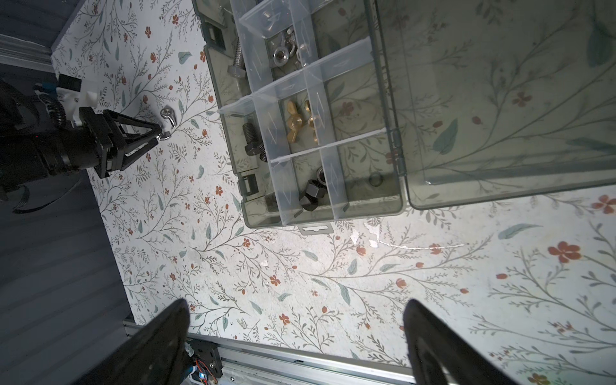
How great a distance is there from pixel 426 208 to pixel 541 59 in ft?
0.473

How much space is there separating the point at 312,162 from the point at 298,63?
0.118 m

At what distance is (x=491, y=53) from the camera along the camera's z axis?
7.53 inches

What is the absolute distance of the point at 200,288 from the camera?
1.457 feet

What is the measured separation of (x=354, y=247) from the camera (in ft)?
0.921

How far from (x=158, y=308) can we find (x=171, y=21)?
579 mm

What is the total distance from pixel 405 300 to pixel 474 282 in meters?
0.074

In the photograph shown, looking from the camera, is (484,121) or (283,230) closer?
(484,121)

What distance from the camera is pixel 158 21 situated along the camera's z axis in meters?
0.367

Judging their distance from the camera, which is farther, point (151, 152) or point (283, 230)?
point (151, 152)

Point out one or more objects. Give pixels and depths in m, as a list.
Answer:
- silver bolt (236, 62): 0.290 m

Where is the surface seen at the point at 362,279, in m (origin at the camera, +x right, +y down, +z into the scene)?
(0.085, 0.113, 0.283)

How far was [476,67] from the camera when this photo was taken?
19.7cm

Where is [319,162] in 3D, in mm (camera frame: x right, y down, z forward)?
(28, -30, 282)

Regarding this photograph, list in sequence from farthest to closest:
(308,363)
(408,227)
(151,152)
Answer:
(151,152) > (308,363) > (408,227)

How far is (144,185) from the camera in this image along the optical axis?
46.9 centimetres

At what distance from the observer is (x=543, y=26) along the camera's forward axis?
0.574ft

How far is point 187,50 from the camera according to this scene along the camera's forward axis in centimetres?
34.9
